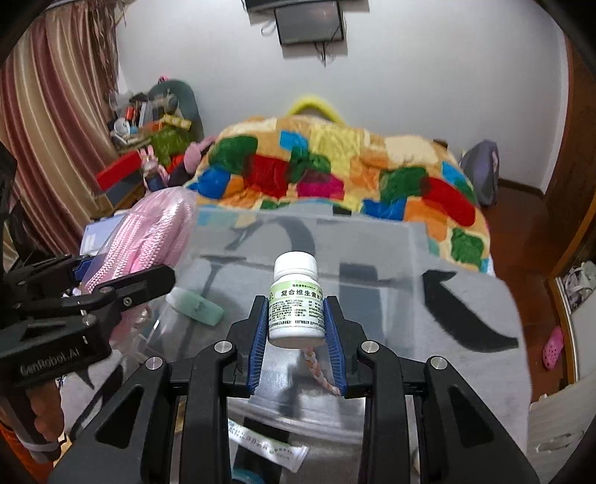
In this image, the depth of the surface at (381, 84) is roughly 1.12 m.
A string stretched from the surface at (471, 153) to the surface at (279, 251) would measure 1.67 m.
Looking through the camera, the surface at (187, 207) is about 0.13 m away.
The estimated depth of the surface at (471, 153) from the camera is 1.13 m.
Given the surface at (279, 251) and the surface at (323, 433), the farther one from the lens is the surface at (279, 251).
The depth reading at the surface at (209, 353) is 0.07 m.
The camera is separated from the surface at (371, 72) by 1.07 m.
